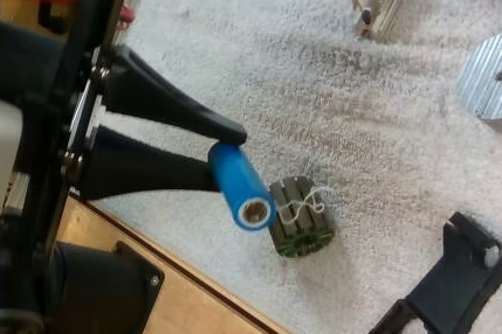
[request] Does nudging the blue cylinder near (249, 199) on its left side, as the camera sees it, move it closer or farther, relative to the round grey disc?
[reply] closer
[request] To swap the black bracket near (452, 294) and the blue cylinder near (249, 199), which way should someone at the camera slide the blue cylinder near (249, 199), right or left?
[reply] right
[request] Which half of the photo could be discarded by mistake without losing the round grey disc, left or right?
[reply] left
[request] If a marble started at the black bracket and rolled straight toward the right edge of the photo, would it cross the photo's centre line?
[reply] no
